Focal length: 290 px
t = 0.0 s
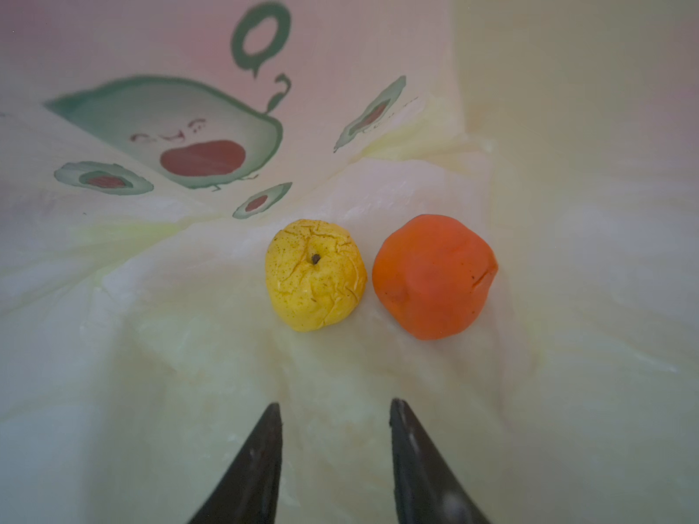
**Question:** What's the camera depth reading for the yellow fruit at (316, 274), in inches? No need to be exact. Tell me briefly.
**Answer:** About 7 inches from the camera.

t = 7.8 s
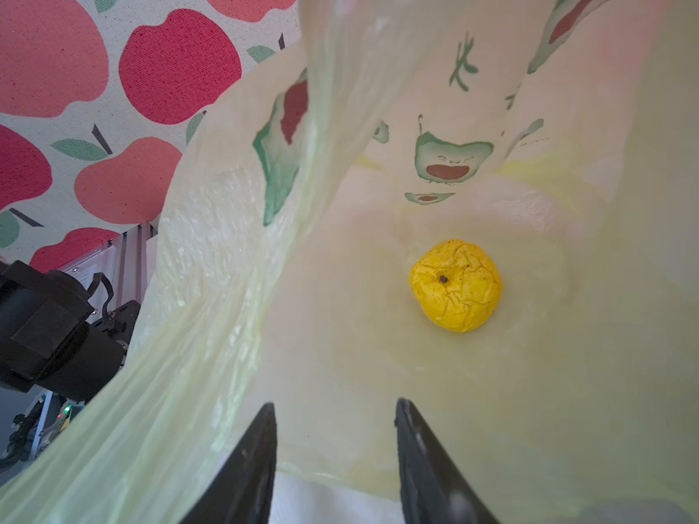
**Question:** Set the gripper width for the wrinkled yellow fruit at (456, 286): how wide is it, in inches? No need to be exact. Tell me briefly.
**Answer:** Roughly 3 inches.

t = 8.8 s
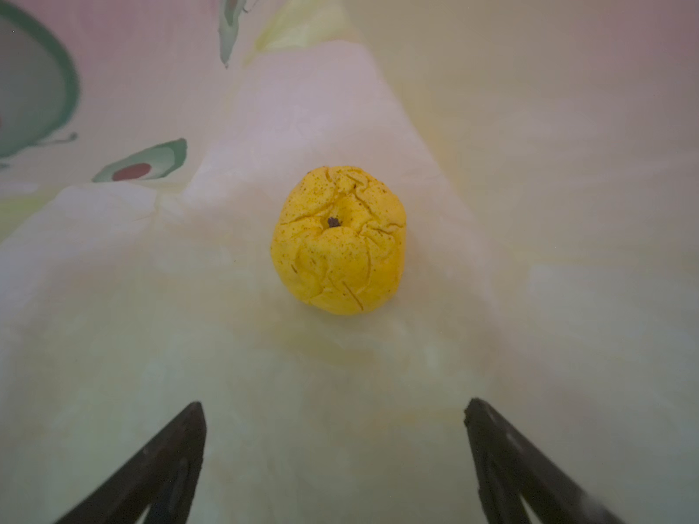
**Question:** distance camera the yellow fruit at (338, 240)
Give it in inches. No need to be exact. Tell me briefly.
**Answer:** Estimated at 5 inches.

